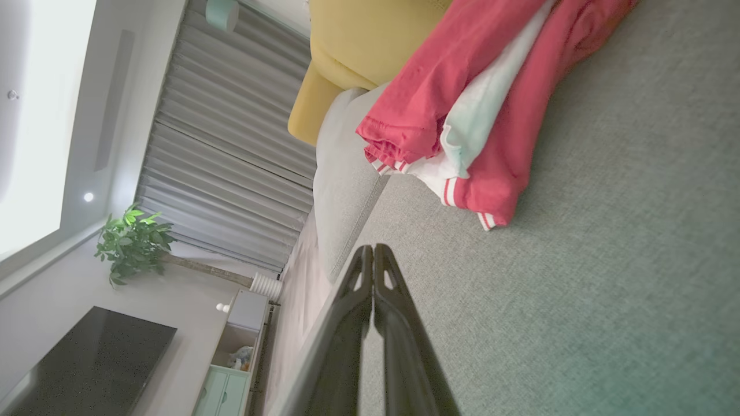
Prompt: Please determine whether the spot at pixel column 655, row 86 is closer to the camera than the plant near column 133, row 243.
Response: yes

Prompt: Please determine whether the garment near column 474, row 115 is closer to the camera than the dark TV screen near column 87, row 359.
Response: yes

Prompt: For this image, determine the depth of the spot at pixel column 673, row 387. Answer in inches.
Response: Approximately 3.5 in.

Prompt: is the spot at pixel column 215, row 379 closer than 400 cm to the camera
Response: yes

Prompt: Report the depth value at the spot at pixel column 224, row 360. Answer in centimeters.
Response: Maybe 261.3 cm.

